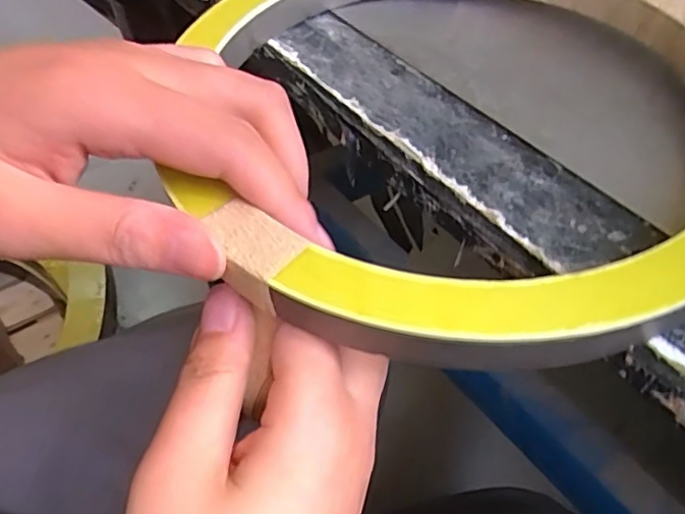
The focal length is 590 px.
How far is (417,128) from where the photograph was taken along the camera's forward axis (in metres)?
0.23

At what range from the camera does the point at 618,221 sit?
7.56 inches

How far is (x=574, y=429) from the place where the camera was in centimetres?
33.6

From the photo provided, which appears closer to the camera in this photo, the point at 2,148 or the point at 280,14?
the point at 2,148

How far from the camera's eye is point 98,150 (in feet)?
0.55

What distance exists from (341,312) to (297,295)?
0.043ft

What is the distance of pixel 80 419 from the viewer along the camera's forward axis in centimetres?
36.1

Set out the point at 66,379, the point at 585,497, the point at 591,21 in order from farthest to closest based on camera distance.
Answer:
the point at 66,379 > the point at 585,497 > the point at 591,21

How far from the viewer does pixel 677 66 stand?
0.784 ft

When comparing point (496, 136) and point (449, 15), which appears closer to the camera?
point (496, 136)

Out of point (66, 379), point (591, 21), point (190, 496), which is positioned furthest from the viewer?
point (66, 379)

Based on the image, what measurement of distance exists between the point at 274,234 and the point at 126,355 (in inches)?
10.27

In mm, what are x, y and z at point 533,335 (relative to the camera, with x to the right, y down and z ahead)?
(48, 20, 145)

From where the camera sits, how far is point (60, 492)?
1.100ft

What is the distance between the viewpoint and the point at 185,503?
0.15m

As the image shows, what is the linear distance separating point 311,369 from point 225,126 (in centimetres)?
7.4

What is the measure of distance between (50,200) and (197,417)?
0.233 feet

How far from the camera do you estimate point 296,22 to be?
0.915ft

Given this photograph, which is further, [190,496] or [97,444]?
[97,444]

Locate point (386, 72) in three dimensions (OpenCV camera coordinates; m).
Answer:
(0.019, -0.079, 0.254)

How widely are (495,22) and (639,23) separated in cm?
6.5

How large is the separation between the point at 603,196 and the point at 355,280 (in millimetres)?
99

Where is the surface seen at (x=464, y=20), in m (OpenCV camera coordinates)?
(0.060, -0.116, 0.290)
